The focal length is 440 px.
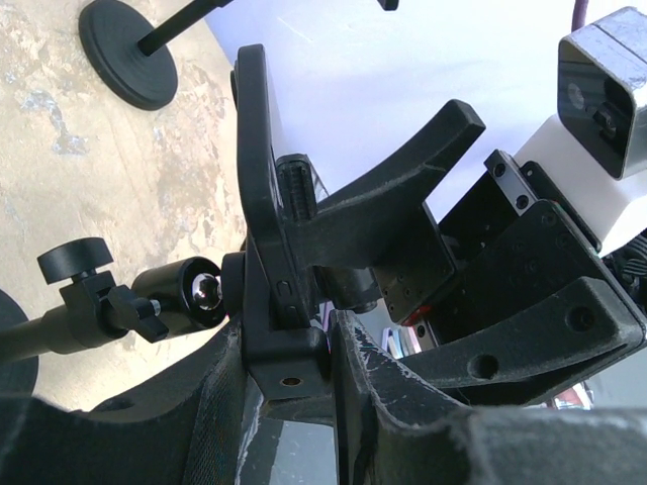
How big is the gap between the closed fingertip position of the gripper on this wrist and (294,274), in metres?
0.04

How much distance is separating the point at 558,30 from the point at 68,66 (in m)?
0.61

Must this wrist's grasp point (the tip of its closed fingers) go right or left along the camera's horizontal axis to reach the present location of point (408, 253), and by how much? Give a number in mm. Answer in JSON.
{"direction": "right", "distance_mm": 49}

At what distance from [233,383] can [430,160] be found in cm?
10.5

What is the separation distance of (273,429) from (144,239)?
0.820 ft

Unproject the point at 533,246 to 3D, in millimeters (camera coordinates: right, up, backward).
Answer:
(78, -1, -162)

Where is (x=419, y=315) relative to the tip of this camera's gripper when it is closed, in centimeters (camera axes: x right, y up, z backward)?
(5.4, -0.9, -6.0)

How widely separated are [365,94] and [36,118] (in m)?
0.49

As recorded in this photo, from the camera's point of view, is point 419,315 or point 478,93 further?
point 478,93

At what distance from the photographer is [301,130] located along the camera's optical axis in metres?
0.76

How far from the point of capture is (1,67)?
1.054ft

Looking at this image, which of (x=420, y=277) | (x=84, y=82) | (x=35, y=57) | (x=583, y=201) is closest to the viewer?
(x=583, y=201)

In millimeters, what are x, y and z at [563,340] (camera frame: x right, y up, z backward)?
(73, -29, -131)

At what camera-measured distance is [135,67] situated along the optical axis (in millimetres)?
433

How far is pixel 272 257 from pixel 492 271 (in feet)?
0.35

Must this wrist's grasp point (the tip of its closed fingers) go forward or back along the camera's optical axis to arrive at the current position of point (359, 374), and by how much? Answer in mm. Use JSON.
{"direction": "back", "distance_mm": 56}

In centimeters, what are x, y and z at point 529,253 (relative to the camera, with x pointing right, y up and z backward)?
(7.7, -0.4, -16.3)

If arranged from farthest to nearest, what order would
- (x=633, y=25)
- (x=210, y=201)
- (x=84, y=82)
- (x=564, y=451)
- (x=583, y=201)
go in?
(x=210, y=201) → (x=84, y=82) → (x=583, y=201) → (x=633, y=25) → (x=564, y=451)

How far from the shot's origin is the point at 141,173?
0.42m

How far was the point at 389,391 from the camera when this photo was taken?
0.08 m

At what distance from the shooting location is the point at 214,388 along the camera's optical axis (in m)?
0.09

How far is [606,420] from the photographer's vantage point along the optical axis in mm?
33

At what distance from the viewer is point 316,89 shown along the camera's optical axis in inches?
27.97

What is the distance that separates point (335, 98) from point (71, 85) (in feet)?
1.40

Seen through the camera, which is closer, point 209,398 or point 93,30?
point 209,398

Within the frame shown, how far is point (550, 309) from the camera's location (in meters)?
0.14
